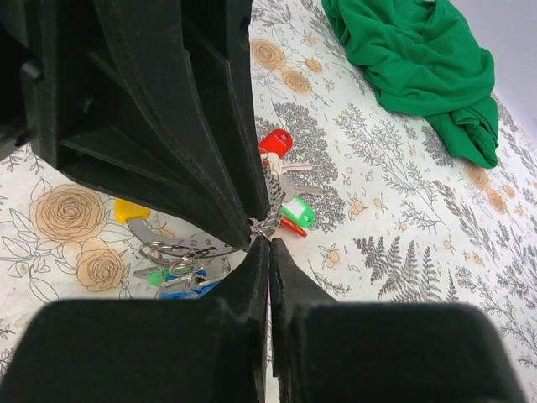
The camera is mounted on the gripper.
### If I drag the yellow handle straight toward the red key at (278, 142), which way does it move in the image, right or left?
Right.

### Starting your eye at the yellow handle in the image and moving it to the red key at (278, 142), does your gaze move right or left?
Right.

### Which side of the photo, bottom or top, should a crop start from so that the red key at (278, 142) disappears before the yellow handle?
Top.

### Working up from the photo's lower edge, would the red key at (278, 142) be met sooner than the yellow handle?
No.

